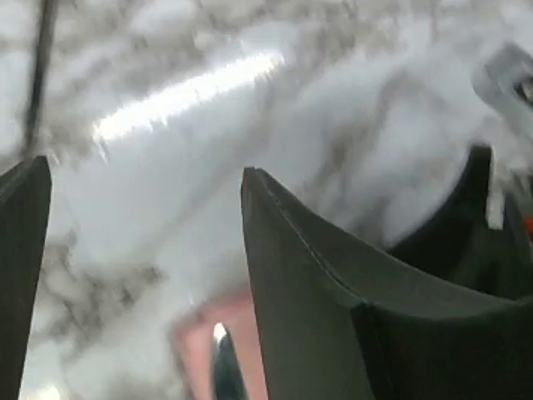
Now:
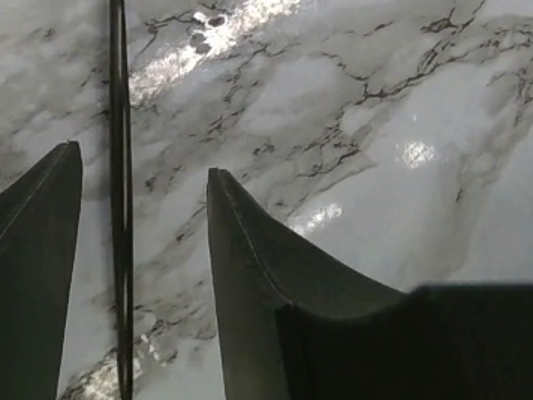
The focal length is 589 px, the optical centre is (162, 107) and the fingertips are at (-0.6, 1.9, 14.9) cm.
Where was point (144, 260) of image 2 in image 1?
[52, 95]
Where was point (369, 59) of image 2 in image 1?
[218, 5]
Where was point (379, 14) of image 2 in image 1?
out of view
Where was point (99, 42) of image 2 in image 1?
out of view
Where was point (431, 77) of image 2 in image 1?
[259, 25]
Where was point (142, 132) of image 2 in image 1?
[65, 19]
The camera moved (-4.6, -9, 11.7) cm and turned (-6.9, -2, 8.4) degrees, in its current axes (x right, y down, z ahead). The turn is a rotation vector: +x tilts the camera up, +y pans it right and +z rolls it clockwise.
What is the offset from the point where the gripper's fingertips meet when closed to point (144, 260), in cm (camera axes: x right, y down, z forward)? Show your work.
In image 1: (52, 95)
Lens distortion: small
With the camera's turn undone = (52, 95) rotated by (6.9, 2, -8.4) degrees = (67, 39)
Disparity in y = 39 - 260 = -221 px
Pixels from centre = 39 - 107 = -68 px
Depth = (focal length · move down - pixels from centre · move ahead) / disparity = (589 · (-9) - (-68) · 11.7) / (-221) = (-5301 - (-795.6)) / (-221) = -4505.4 / (-221) = 20.4 cm
Right of the camera = (x - centre x) · depth / focal length = (144 - 162) · 20.4 / 589 = -0.6 cm
Down from the camera = (y - centre y) · depth / focal length = (260 - 107) · 20.4 / 589 = 5.3 cm
From the fingertips = (right, down, depth) - fingertips = (-0.6, 5.3, 20.4) - (-0.6, 1.9, 14.9) = (0.0, 3.4, 5.5) cm
Would closing now pinch that exact spot? no
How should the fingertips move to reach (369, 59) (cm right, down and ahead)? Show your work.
In image 1: (218, 5)
Lens distortion: small
With the camera's turn undone = (218, 5) rotated by (6.9, 2, -8.4) degrees = (219, -79)
Disparity in x = 219 - 369 = -150 px
Pixels from centre = 219 - 162 = 57 px
Depth = (focal length · move right - pixels from centre · move ahead) / disparity = (589 · (-4.6) - 57 · 11.7) / (-150) = (-2709.4 - 666.9) / (-150) = -3376.3 / (-150) = 22.5 cm
Right of the camera = (x - centre x) · depth / focal length = (369 - 162) · 22.5 / 589 = 7.9 cm
Down from the camera = (y - centre y) · depth / focal length = (59 - 107) · 22.5 / 589 = -1.8 cm
From the fingertips = (right, down, depth) - fingertips = (7.9, -1.8, 22.5) - (-0.6, 1.9, 14.9) = (8.5, -3.7, 7.6) cm
Would closing now pinch that exact spot? no
